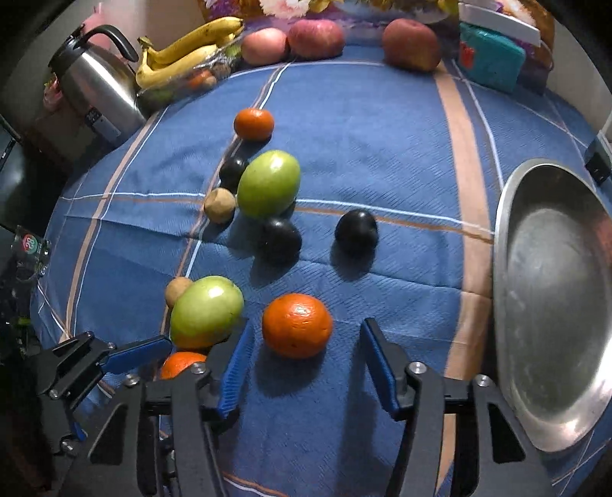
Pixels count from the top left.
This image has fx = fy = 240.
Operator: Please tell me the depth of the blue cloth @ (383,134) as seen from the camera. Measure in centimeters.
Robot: 16.5
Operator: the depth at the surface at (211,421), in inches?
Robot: 2.5
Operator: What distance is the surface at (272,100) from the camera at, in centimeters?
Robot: 21.4
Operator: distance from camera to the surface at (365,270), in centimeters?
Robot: 13.9
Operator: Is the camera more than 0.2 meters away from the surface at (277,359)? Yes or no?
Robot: no
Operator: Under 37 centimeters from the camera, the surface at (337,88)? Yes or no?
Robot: yes
